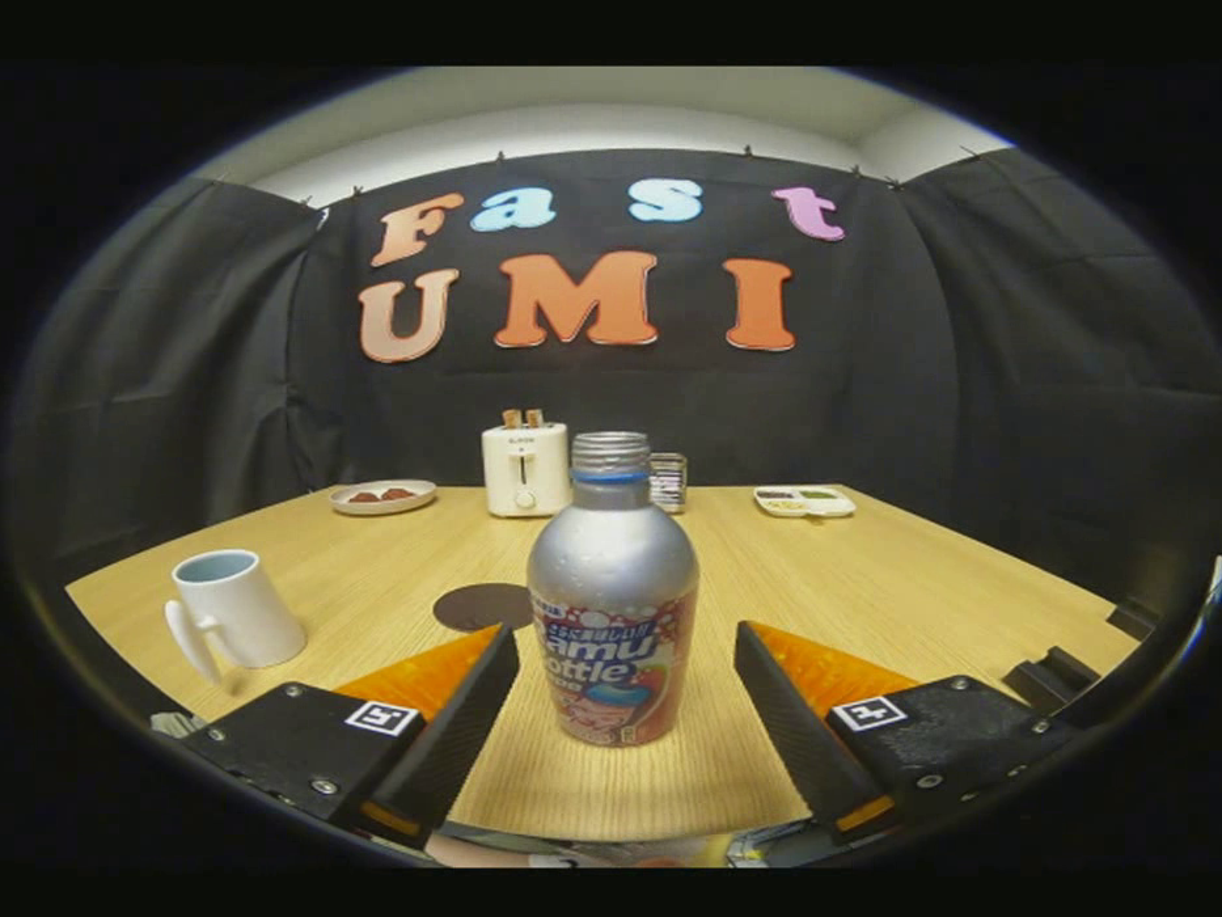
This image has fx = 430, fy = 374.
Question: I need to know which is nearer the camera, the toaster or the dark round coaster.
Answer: The dark round coaster.

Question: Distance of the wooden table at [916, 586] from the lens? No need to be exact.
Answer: Approx. 355 millimetres.

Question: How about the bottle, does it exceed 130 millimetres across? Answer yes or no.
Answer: No.

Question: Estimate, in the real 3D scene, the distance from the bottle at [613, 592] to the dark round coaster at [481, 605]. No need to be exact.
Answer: Approx. 264 millimetres.

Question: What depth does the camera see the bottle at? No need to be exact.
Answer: Approx. 151 millimetres.

